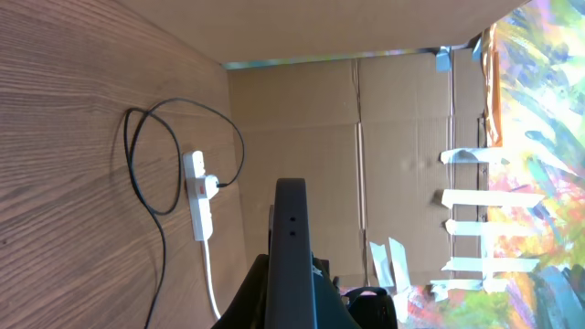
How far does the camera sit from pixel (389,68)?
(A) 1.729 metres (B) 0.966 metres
B

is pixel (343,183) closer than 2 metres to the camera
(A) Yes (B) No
A

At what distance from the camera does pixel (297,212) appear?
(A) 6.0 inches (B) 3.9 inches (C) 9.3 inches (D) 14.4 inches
B

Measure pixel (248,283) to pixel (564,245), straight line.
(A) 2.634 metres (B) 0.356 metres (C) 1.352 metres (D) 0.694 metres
C

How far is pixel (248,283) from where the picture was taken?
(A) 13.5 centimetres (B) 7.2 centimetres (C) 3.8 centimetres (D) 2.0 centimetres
B

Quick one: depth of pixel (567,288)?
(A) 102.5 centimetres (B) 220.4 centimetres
A

